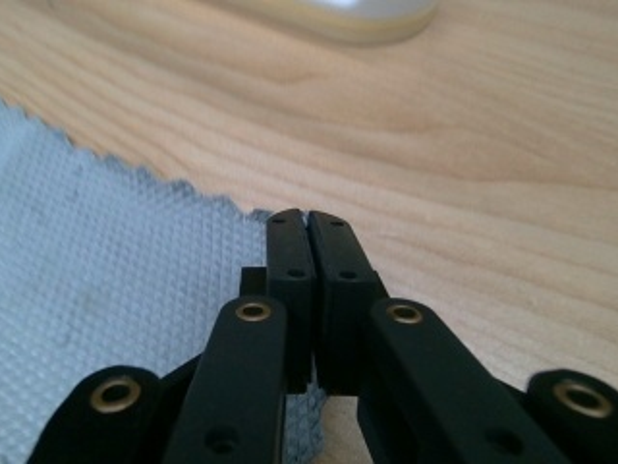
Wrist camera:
Prompt: Estimate the camera's range to the spot at (x=460, y=343).
Response: 0.066 m.

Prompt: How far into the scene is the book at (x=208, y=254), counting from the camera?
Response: This image doesn't seem to have a book in it.

Prompt: Locate the cloth and estimate the distance from the camera (m).
Response: (x=6, y=271), 0.116 m

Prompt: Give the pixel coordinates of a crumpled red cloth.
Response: I can't see the crumpled red cloth here.

